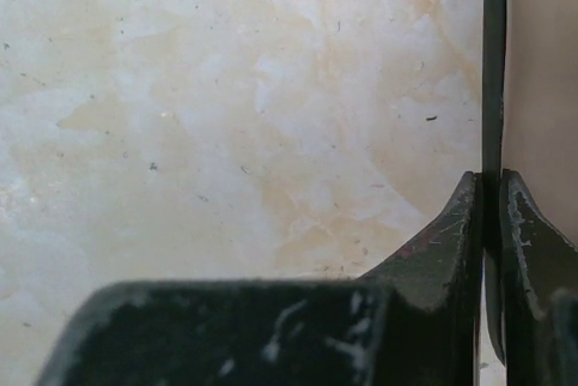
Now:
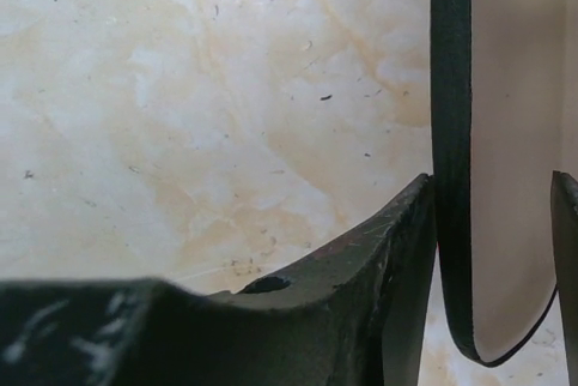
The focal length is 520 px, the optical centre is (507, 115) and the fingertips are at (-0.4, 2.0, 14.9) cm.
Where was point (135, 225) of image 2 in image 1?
[241, 223]
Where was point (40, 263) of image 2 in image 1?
[152, 249]
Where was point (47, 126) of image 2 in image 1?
[174, 122]
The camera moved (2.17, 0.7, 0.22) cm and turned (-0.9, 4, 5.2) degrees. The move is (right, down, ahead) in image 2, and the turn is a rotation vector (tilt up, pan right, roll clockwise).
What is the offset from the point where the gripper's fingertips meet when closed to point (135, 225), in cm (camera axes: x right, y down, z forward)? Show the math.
Match in image 1: (241, 223)
Lens distortion: small
Corrected for the turn = (241, 223) rotated by (0.9, -4, -5.2) degrees = (206, 245)
Parallax in x = 206 - 135 = 71 px
Pixels from centre = 206 - 507 = -301 px
Depth = (focal length * move right - pixels from centre * move ahead) / parallax = (520 * 2.17 - (-301) * 0.22) / 71 = (1128.4 - (-66.22)) / 71 = 1194.62 / 71 = 16.8 cm
Right of the camera: about -12.2 cm
Down from the camera: about 3.7 cm
From the fingertips = (right, down, depth) - fingertips = (-12.2, 3.7, 16.8) - (-0.4, 2.0, 14.9) = (-11.8, 1.7, 1.9) cm
Would closing now pinch that exact spot? no
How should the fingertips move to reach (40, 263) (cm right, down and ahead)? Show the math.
Match in image 1: (152, 249)
Lens distortion: small
Corrected for the turn = (152, 249) rotated by (0.9, -4, -5.2) degrees = (112, 282)
Parallax in x = 112 - 40 = 72 px
Pixels from centre = 112 - 507 = -395 px
Depth = (focal length * move right - pixels from centre * move ahead) / parallax = (520 * 2.17 - (-395) * 0.22) / 72 = (1128.4 - (-86.9)) / 72 = 1215.3 / 72 = 16.9 cm
Right of the camera: about -15.5 cm
Down from the camera: about 4.9 cm
From the fingertips = (right, down, depth) - fingertips = (-15.5, 4.9, 16.9) - (-0.4, 2.0, 14.9) = (-15.1, 2.9, 2.0) cm
Would closing now pinch that exact spot? no
